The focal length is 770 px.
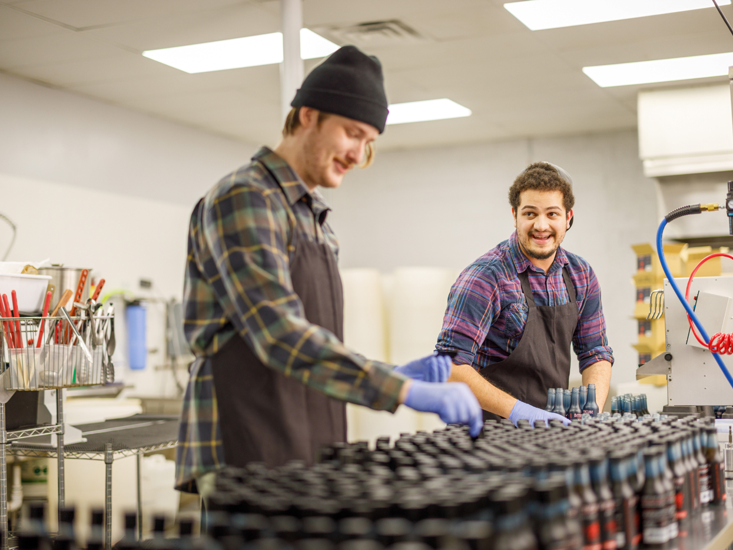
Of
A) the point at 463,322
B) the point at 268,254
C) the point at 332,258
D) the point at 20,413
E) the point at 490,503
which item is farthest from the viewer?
the point at 20,413

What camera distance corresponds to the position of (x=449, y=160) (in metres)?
7.34

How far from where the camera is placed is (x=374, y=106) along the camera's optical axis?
1.61 m

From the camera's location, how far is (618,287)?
6647 millimetres

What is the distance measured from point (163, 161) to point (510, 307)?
4.25m

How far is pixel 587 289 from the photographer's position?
272 centimetres

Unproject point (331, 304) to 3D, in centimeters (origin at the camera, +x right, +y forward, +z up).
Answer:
(-7, 167, -6)

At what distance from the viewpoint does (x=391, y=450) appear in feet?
4.40

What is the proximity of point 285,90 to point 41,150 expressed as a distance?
1.98 metres

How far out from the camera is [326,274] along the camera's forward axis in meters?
1.65

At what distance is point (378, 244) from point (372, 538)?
267 inches

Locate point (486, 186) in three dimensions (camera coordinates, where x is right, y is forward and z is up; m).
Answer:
(1.11, 7.18, 0.82)

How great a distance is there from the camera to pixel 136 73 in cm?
498

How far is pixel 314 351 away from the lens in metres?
1.30

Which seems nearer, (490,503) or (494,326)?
(490,503)

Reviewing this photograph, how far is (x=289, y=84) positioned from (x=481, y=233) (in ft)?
11.4

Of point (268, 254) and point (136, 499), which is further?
point (136, 499)

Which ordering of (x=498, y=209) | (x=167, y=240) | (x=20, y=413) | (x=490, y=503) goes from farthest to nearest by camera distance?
(x=498, y=209) → (x=167, y=240) → (x=20, y=413) → (x=490, y=503)

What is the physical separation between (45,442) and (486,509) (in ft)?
9.19

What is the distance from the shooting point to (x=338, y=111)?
5.12 ft

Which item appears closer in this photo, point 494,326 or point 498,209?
point 494,326

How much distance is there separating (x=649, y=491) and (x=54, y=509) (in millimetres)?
3227

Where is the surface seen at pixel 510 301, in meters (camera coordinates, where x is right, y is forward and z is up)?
(0.47, 2.53, -0.09)
